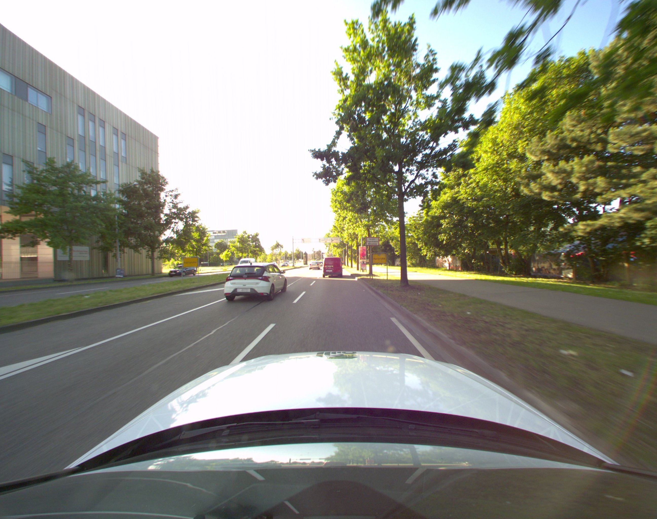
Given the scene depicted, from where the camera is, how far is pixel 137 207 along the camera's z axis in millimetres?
28678

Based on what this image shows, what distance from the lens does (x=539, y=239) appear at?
14574 mm

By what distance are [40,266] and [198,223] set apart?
1587 centimetres

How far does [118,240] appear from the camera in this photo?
2723 cm

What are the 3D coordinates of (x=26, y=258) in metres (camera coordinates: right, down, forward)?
(-32.92, 0.02, 26.41)

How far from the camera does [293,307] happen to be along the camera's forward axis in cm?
786

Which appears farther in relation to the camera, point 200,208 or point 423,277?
point 200,208

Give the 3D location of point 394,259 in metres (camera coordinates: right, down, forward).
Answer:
(13.47, 0.37, 53.86)

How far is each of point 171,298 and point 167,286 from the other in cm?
382

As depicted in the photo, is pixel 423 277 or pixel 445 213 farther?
pixel 445 213

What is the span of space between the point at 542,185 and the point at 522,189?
3.35ft

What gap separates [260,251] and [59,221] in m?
50.7

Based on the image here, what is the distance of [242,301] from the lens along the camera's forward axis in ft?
30.2

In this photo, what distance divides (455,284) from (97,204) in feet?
93.8

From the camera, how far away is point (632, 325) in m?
4.46

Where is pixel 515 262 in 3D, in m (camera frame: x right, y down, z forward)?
(15.59, 0.35, 21.00)

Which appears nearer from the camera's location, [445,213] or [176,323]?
[176,323]

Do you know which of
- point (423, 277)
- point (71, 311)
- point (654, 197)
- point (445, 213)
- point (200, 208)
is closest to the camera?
point (71, 311)

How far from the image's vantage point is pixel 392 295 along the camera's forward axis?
8967 millimetres

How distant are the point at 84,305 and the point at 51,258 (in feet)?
93.8

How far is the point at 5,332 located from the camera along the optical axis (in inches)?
209

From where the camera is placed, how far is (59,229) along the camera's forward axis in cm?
2017

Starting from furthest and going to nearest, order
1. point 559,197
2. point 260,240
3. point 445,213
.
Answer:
point 260,240, point 445,213, point 559,197
